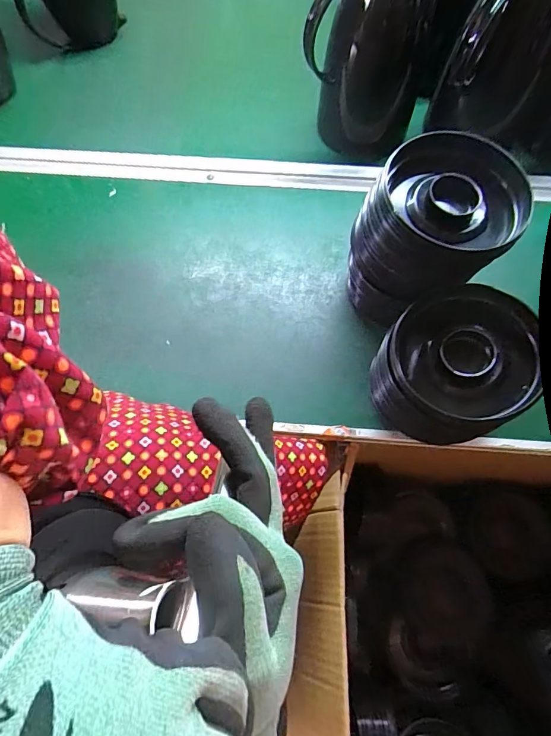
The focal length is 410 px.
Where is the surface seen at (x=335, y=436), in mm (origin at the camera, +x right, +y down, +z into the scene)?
(60, 69, 415)

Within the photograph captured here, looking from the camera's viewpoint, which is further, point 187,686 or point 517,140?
point 517,140

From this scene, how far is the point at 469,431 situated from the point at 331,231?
284mm

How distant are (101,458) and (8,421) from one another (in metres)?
0.141

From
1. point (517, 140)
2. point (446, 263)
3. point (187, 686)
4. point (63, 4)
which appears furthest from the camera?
point (63, 4)

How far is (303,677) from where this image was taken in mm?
391

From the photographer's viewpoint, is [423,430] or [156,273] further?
[156,273]

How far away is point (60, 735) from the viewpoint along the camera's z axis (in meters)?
0.100

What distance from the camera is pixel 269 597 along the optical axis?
0.614ft

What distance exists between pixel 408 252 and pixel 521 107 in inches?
14.57

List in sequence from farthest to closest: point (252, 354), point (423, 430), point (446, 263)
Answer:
point (252, 354) → point (423, 430) → point (446, 263)

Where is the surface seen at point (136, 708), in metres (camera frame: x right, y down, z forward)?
(-0.038, 0.093, 0.113)

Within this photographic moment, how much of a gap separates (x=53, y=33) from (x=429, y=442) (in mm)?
829

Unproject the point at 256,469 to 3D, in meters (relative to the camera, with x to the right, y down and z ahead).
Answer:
(-0.010, 0.055, 0.221)

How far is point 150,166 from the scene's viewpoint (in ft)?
1.847

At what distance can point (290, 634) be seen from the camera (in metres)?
0.185

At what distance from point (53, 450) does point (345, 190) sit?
0.500m

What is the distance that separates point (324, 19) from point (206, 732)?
1.965ft

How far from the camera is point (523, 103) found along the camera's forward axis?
529mm

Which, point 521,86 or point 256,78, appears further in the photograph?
point 256,78

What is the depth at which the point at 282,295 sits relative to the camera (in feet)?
1.585

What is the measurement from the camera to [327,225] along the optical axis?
0.516m

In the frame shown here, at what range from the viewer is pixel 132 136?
2.407 feet
